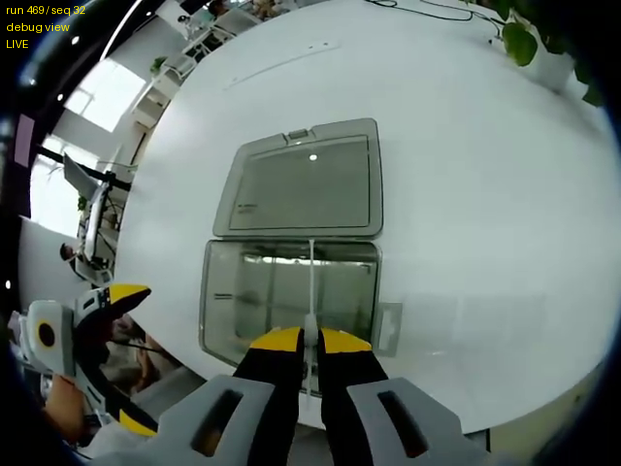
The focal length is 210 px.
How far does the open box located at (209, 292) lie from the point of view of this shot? Around 0.181 metres
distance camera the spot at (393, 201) Around 0.172 metres
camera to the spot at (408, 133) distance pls Around 0.178 metres
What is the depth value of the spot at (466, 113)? Around 0.153 metres
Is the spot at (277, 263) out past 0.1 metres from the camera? Yes
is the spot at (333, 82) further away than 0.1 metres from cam Yes
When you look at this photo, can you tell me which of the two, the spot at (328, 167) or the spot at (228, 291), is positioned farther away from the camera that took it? The spot at (228, 291)
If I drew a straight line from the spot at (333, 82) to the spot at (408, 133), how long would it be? Around 0.148 metres
